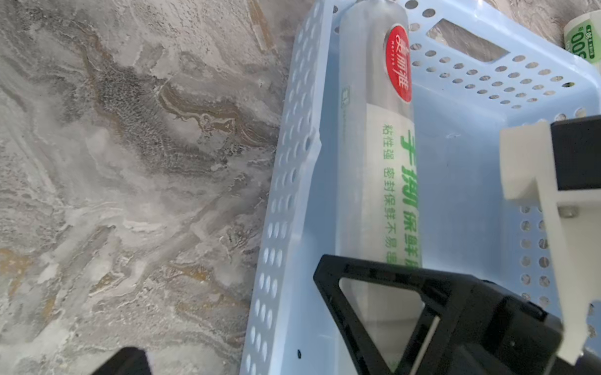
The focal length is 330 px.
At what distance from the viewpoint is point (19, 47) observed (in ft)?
0.631

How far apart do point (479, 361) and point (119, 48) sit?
0.240 meters

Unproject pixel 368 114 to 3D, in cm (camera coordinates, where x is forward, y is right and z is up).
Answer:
(19.1, 3.9, 4.0)

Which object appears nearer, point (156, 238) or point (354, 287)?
point (354, 287)

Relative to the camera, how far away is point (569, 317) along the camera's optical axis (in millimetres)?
129

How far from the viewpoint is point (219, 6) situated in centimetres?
24.0

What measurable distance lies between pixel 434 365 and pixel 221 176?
16.0cm

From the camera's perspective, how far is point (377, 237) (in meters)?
0.187

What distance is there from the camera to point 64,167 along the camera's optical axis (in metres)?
0.194

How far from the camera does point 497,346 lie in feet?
0.420

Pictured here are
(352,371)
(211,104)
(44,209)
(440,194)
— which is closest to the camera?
(352,371)

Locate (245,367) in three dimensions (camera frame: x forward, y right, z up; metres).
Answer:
(0.200, -0.033, -0.100)

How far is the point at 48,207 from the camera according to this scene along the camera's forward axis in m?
0.189

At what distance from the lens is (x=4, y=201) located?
18.1cm

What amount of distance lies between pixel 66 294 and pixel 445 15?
28.2 centimetres

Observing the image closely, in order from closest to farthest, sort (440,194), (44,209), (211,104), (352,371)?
(352,371)
(44,209)
(211,104)
(440,194)

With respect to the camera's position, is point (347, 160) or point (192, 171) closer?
point (347, 160)

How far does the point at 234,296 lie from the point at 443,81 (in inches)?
9.31

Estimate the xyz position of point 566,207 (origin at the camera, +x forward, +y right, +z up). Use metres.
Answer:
(0.146, 0.117, -0.008)

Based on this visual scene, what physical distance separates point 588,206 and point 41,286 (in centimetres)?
27.1

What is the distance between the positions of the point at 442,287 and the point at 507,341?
0.091ft

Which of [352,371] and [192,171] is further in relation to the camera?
[192,171]

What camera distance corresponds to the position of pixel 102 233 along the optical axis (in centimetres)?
19.7
